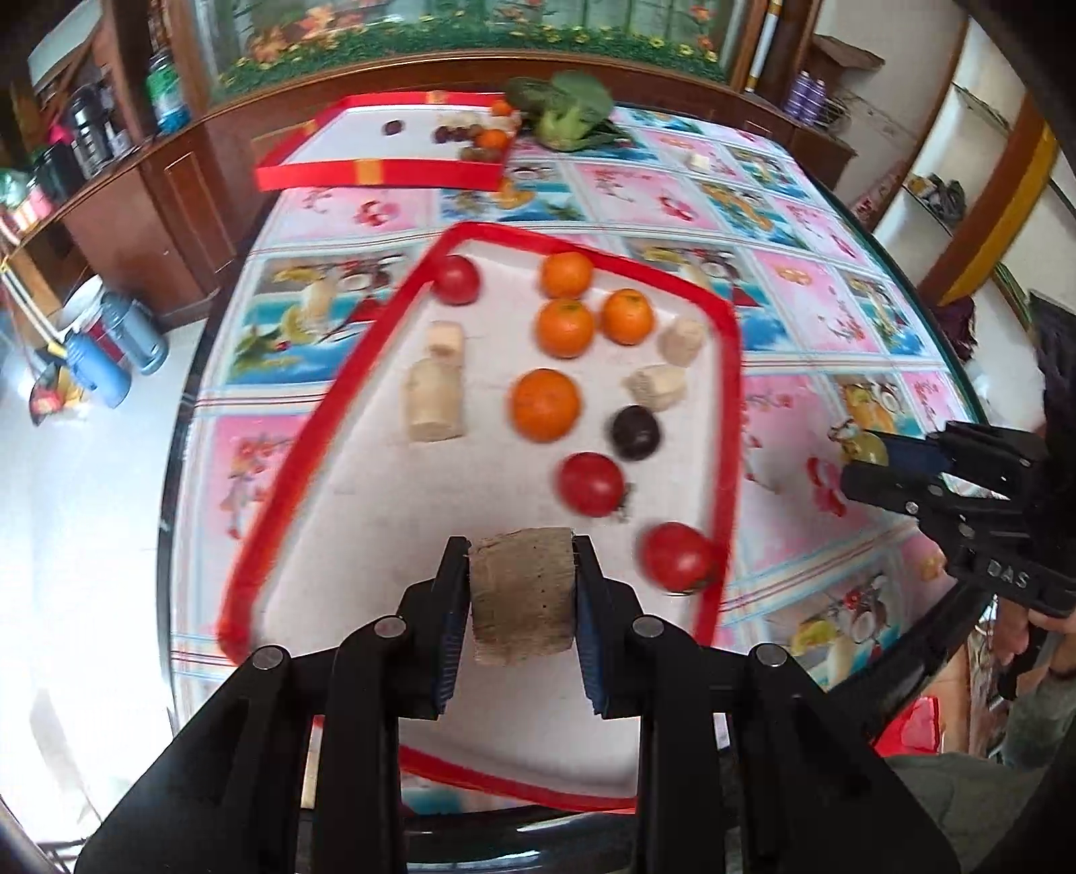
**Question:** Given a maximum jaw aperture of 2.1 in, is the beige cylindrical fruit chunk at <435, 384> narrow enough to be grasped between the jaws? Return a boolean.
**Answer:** True

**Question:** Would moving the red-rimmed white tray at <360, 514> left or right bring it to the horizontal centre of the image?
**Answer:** Right.

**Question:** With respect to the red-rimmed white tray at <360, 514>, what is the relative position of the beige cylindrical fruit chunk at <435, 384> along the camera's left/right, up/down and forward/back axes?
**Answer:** Right: 1.4 in / up: 2.5 in / forward: 0.3 in.

